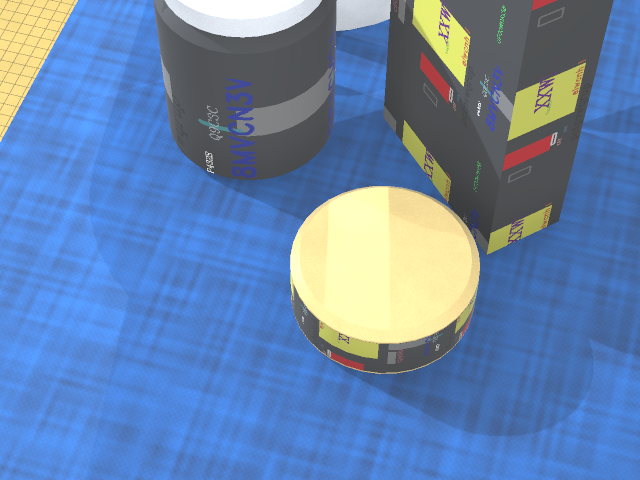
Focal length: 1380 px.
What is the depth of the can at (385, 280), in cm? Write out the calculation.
Physical span ≈ 8.7 cm
Opposite edges: (385, 186), (385, 373)
Span in pixels = 373 - 186 = 187 px
Depth = focal length × physical span / span in pixels = 1380 × 8.7 / 187 = 64.2 cm
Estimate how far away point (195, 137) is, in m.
0.664
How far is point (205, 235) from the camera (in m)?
0.666
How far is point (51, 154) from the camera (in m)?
0.694
